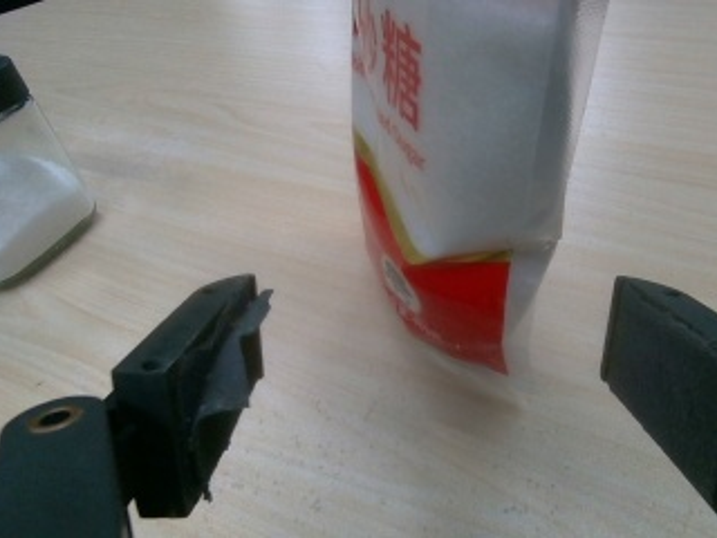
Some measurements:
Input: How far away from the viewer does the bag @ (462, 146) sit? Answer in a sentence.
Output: In camera coordinates, the bag @ (462, 146) has a depth of 106 mm.
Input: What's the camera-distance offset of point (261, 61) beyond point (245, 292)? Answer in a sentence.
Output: Relative to point (245, 292), point (261, 61) is further back by 322 mm.
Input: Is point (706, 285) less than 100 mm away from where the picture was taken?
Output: no
